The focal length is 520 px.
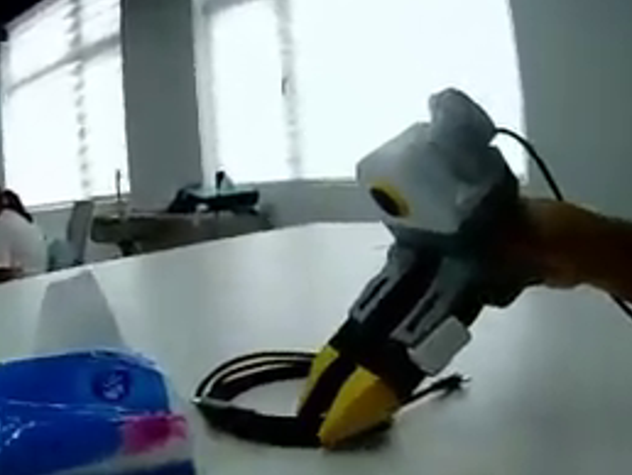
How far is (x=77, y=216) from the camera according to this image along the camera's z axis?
2.605 m

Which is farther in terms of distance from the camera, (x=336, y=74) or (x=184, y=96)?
(x=184, y=96)

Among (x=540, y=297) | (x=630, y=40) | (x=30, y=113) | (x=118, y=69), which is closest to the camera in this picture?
(x=540, y=297)

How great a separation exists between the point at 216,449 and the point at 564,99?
7.027 feet

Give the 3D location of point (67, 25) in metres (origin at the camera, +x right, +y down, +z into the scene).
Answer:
(-1.977, -1.806, 3.675)

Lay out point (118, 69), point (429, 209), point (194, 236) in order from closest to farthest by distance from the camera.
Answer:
point (429, 209), point (194, 236), point (118, 69)

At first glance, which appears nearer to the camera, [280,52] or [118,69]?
[280,52]

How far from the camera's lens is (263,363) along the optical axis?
15.53 inches

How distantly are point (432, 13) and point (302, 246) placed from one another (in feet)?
5.319

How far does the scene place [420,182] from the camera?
10.61 inches

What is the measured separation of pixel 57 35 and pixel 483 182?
445.9 cm

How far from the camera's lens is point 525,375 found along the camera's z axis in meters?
0.363

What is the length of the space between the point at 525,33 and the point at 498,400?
212.0 centimetres

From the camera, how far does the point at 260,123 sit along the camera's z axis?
9.273ft

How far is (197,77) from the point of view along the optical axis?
2.965 m

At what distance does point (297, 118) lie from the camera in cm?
270.1

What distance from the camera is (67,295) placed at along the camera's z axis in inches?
10.90

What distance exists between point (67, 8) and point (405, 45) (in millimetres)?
2962

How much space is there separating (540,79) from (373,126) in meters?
0.844

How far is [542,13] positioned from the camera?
6.427 feet

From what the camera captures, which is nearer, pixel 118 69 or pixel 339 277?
pixel 339 277

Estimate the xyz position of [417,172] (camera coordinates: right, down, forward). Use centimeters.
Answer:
(5.4, -3.4, 26.9)

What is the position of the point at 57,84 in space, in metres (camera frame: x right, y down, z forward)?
(-2.076, -1.313, 3.765)
